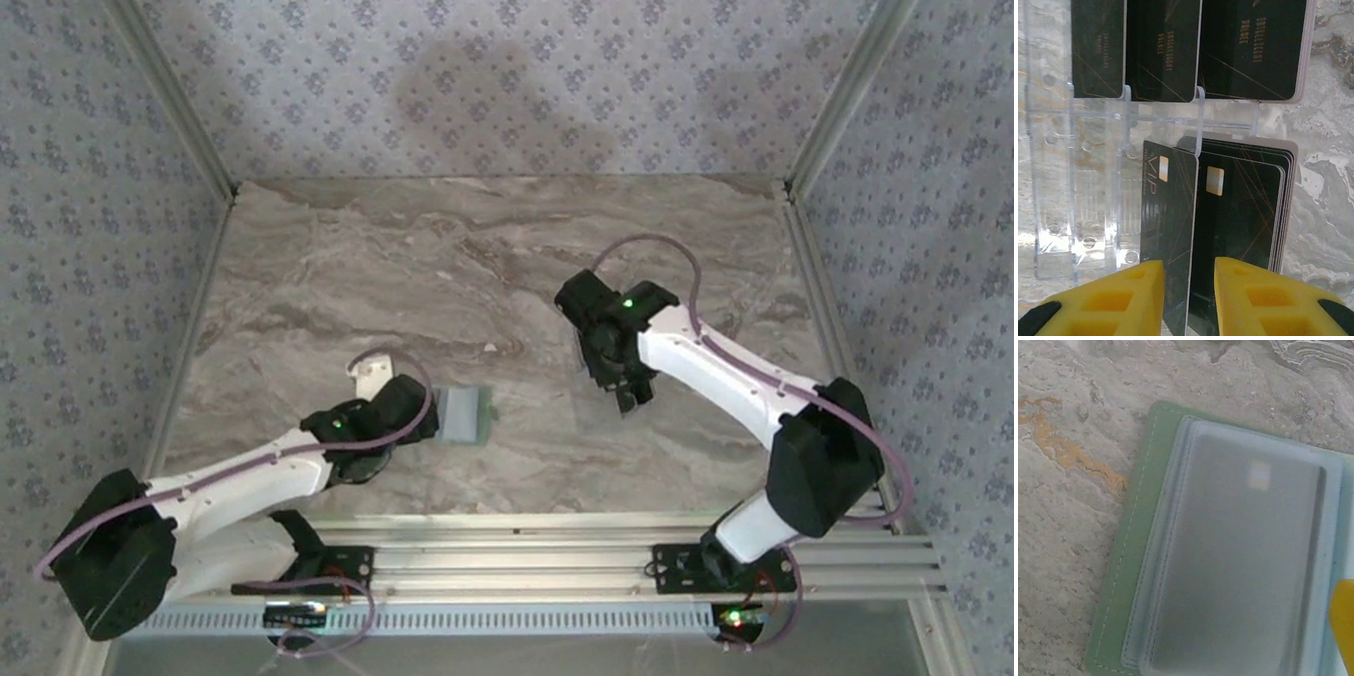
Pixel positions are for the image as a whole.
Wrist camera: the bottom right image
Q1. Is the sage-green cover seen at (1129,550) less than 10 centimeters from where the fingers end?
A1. Yes.

